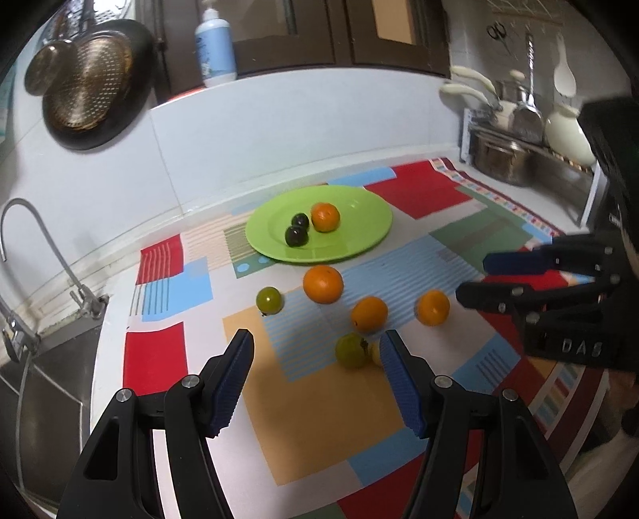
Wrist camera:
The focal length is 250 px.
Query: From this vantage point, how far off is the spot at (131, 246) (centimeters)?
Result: 34.9 centimeters
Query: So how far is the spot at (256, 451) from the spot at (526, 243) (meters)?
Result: 0.441 meters
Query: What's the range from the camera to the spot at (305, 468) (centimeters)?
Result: 13.4 centimeters
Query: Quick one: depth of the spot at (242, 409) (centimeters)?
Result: 17.3 centimeters
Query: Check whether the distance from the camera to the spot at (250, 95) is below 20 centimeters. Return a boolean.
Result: false
